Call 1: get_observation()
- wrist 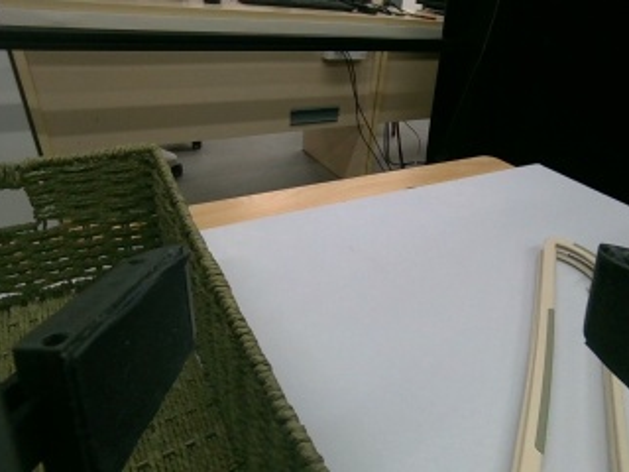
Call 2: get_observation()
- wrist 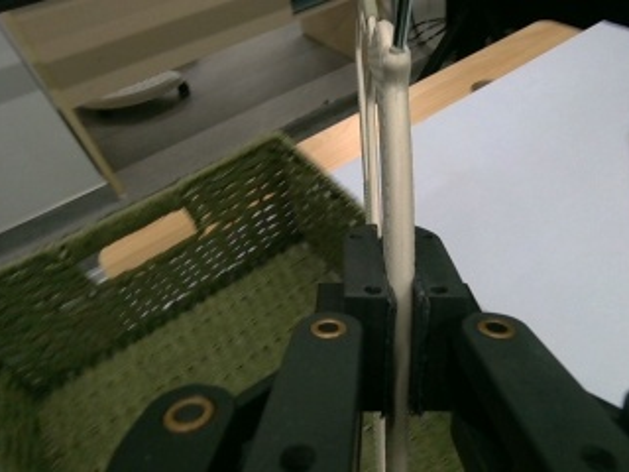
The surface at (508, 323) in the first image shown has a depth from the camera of 0.36m.
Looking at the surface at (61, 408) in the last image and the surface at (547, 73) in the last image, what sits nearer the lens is the surface at (61, 408) in the last image.
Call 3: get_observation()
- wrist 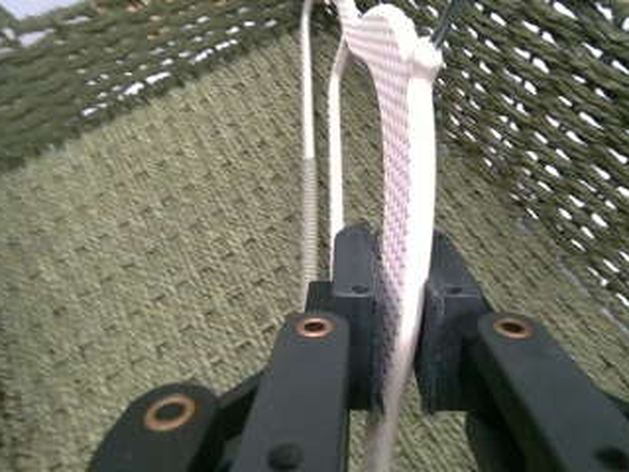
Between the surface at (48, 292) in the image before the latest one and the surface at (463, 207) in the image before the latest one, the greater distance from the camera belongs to the surface at (463, 207) in the image before the latest one.
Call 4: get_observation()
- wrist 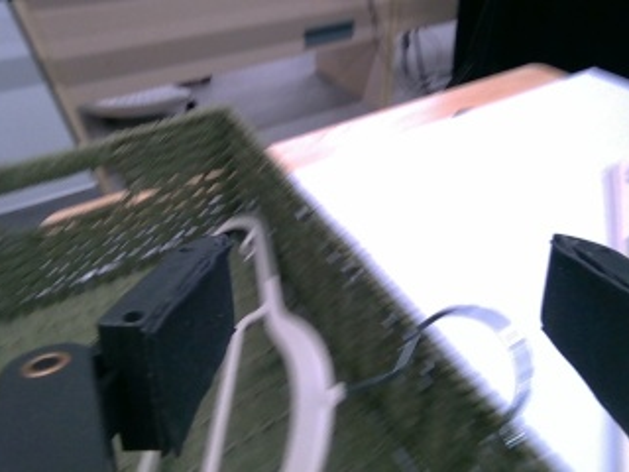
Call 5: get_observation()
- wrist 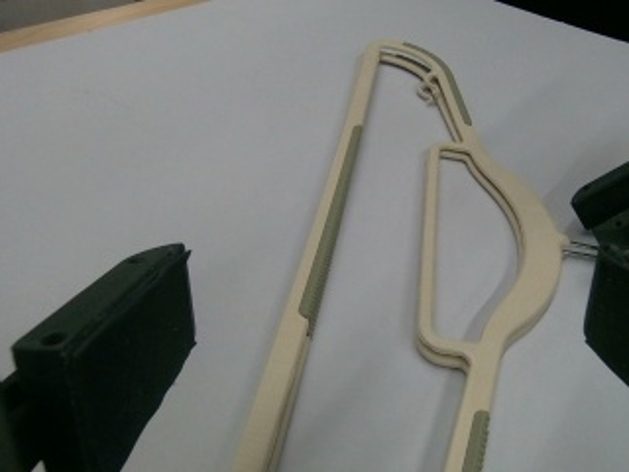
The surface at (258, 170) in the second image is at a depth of 0.35m.
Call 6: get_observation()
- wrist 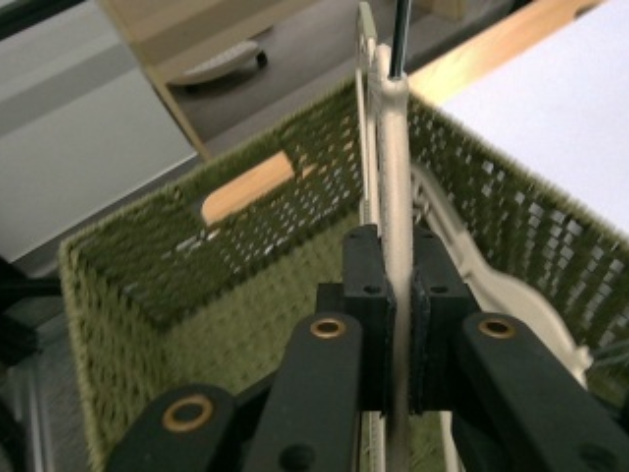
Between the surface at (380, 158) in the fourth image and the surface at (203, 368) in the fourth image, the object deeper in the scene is the surface at (380, 158) in the fourth image.
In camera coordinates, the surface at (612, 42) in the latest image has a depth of 0.44m.
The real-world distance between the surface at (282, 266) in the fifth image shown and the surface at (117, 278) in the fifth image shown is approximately 0.13m.
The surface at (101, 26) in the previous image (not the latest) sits 0.40m from the camera.
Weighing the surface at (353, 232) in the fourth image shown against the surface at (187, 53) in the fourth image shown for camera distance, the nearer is the surface at (353, 232) in the fourth image shown.
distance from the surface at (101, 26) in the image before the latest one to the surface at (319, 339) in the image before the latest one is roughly 0.37m
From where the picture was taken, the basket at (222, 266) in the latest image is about 0.37m away.
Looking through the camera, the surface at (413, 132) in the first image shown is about 2.08m away.
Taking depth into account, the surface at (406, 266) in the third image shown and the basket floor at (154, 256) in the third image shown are 0.18m apart.
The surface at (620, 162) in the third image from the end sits 0.46m from the camera.
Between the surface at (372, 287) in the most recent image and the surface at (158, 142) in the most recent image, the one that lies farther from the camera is the surface at (158, 142) in the most recent image.
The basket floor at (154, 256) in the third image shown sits 0.23m from the camera.
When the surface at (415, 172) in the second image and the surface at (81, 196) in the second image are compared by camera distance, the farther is the surface at (81, 196) in the second image.
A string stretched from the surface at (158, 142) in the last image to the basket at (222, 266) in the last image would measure 1.15m.
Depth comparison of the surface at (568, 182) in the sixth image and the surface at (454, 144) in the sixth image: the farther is the surface at (568, 182) in the sixth image.
